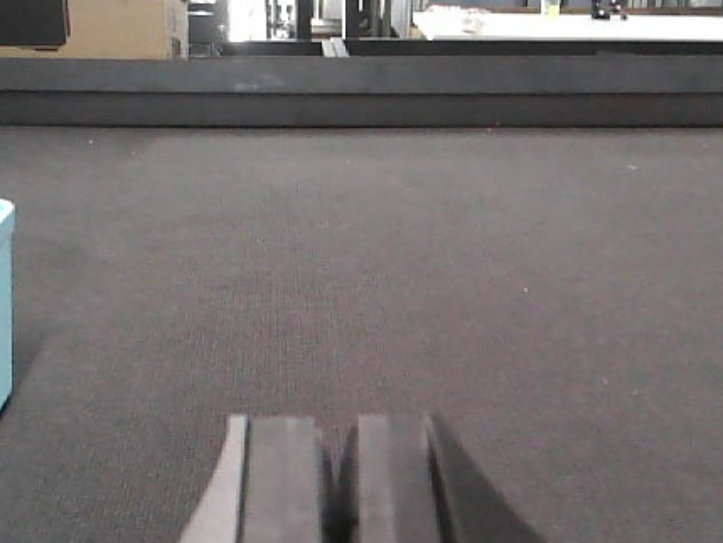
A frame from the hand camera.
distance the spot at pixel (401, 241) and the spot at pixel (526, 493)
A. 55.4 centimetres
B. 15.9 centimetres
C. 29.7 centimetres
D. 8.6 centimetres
C.

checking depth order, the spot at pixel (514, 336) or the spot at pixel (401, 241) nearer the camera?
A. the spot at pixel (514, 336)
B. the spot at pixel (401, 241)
A.

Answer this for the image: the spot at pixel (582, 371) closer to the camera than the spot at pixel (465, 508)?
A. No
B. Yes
A.

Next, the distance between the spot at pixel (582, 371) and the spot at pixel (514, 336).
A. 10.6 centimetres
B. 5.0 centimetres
B.

